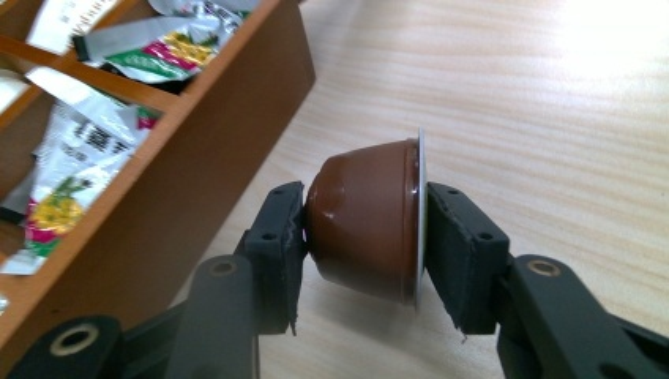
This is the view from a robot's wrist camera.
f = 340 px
How far into the scene is the surface at (654,141), counting from the camera?
a) 0.136 meters b) 0.085 meters
a
Tell me if the surface at (371,59) is nearer to the camera than 0.1 meters.
a) Yes b) No
b
At what distance from the camera does the surface at (112,98) appear?
a) 0.227 meters b) 0.118 meters c) 0.438 meters
b
How much is the distance from the surface at (371,59) to the surface at (456,183)?
a) 0.041 meters b) 0.082 meters
b
How much distance separates the camera from the surface at (666,266)?
a) 0.317 meters b) 0.192 meters c) 0.116 meters d) 0.524 meters
c
Between the surface at (666,266) and the surface at (654,141), what's the distance?
a) 0.025 meters b) 0.052 meters
b
depth from camera for the surface at (29,182)
a) 0.265 meters b) 0.128 meters
b
What distance separates the surface at (115,305) from the camera?
a) 0.508 meters b) 1.103 meters c) 0.108 meters d) 0.234 meters
c
